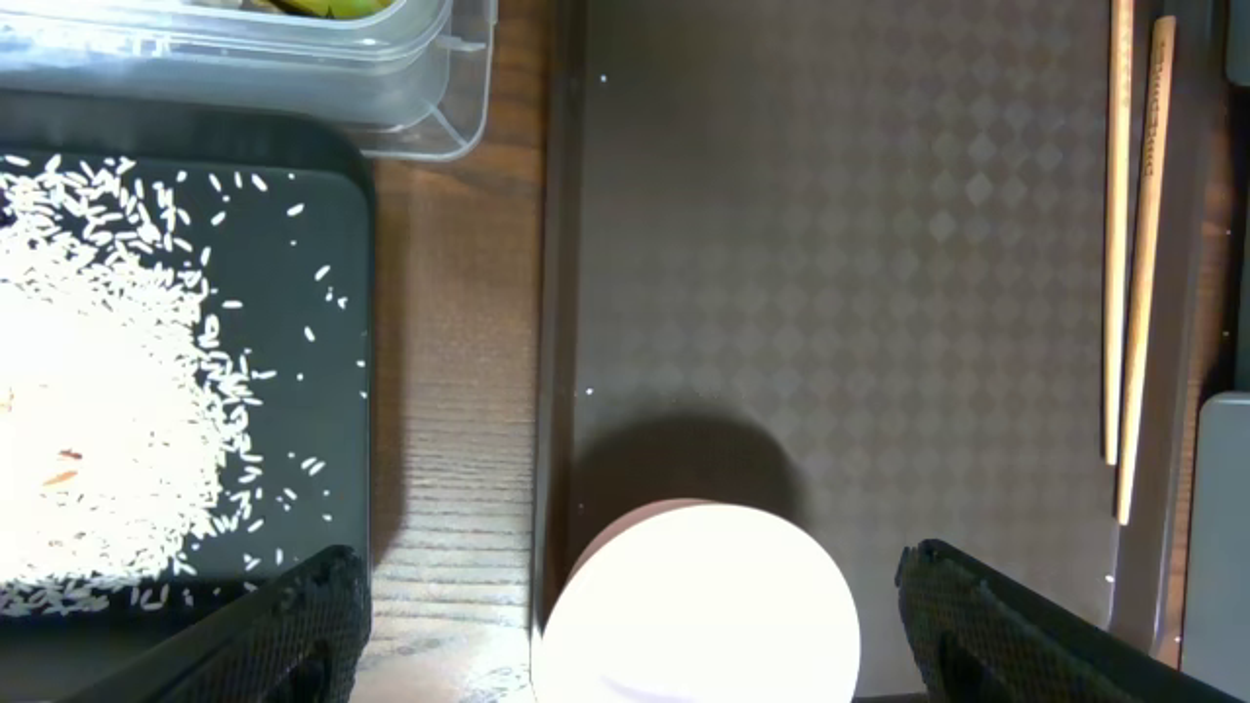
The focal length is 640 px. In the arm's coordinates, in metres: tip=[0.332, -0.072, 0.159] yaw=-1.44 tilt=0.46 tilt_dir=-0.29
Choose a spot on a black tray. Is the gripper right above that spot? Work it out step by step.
Black tray: pixel (333, 372)
Spot straight below the gripper: (546, 420)
Offset right in the image ≈ -0.081 m
Offset up in the image ≈ 0.021 m
Image right, in the arm's axes = (cos(yaw), sin(yaw)) = (cos(-1.44), sin(-1.44)) = (0.130, -0.991)
Image up, in the arm's axes = (-sin(yaw), cos(yaw)) = (0.991, 0.130)
Move = offset right × image right + offset up × image up = -0.081 × (0.130, -0.991) + 0.021 × (0.991, 0.130) = (0.010, 0.083) m
New position = tip + move = (0.332, -0.072) + (0.010, 0.083) = (0.342, 0.011) m
Length of the move = √(0.010² + 0.083²) = 0.084 m
Lined up (within 0.02 m)? 0.084 ≥ 0.02, so no
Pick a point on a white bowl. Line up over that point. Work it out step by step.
White bowl: pixel (702, 606)
Spot straight below the gripper: (546, 420)
Offset right in the image ≈ 0.052 m
Offset up in the image ≈ -0.060 m
Image right, in the arm's axes = (cos(yaw), sin(yaw)) = (cos(-1.44), sin(-1.44)) = (0.130, -0.991)
Image up, in the arm's axes = (-sin(yaw), cos(yaw)) = (0.991, 0.130)
Move = offset right × image right + offset up × image up = 0.052 × (0.130, -0.991) + (-0.060) × (0.991, 0.130) = (-0.053, -0.059) m
New position = tip + move = (0.332, -0.072) + (-0.053, -0.059) = (0.279, -0.131) m
Length of the move = √((-0.053)² + (-0.059)²) = 0.079 m
Already lined up (within 0.02 m)? 0.079 ≥ 0.02, so no
